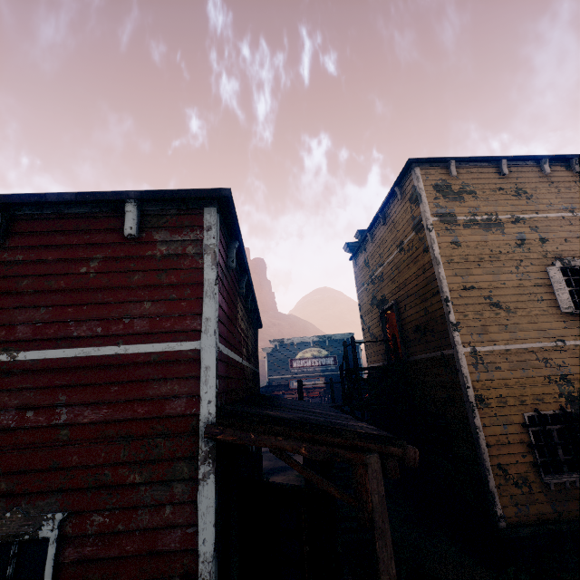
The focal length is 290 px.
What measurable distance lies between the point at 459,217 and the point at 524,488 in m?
7.32

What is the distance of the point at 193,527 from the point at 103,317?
8.62 feet

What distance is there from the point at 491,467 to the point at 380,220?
9.32 meters

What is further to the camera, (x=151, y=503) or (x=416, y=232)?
(x=416, y=232)

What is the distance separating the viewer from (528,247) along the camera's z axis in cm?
885

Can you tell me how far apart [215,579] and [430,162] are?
36.6ft

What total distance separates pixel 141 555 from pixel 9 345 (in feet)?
9.36

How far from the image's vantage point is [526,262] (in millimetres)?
8711

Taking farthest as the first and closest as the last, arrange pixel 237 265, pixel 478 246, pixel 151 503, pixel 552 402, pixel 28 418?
pixel 478 246 > pixel 552 402 > pixel 237 265 > pixel 28 418 > pixel 151 503

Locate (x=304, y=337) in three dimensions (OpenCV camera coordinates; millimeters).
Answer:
(1596, 5078, 30953)

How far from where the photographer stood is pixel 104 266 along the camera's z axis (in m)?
3.90

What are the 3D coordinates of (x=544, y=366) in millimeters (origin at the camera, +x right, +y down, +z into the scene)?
(6814, 2053, 7773)

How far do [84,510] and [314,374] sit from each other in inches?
1107

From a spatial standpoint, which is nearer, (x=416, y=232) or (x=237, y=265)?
(x=237, y=265)

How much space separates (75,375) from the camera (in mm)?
3477

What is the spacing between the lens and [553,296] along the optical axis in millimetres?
8406

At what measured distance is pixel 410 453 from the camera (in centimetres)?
335

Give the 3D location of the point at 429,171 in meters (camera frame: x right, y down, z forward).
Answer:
(4.59, -3.90, 9.57)

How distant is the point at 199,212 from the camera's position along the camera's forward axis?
4203 millimetres

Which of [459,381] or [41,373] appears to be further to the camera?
[459,381]

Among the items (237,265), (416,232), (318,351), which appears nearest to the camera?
(237,265)

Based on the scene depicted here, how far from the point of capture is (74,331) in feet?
11.9

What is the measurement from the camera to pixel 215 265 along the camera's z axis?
13.0ft
